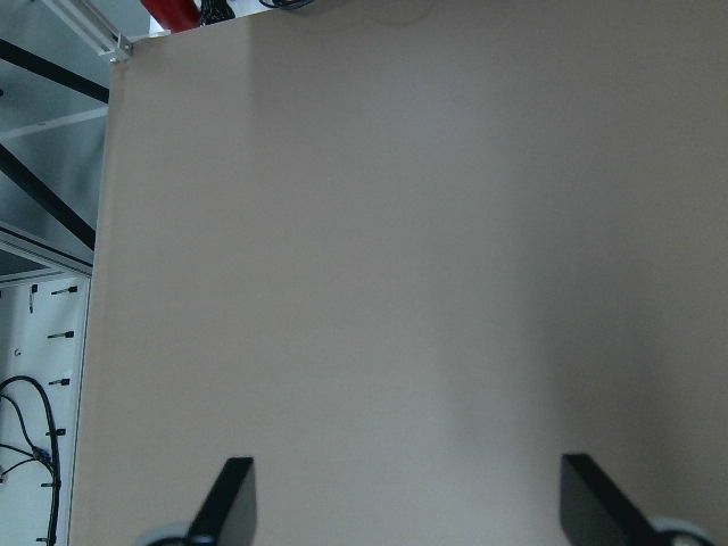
which of the surface at (424,48) and the surface at (23,329) does the camera see from farther away
a) the surface at (424,48) b) the surface at (23,329)
b
The surface at (451,146) and the surface at (247,490): distance?
a) 11cm b) 22cm c) 44cm
c
What's the camera's distance to the surface at (68,21)?
a) 56cm b) 110cm c) 418cm d) 214cm
a
In this picture, how far from the camera is the surface at (188,305)?
a) 28cm b) 105cm c) 54cm
c
Quick sanity check: the surface at (107,129) more than 100cm out from the camera?
a) Yes b) No
b
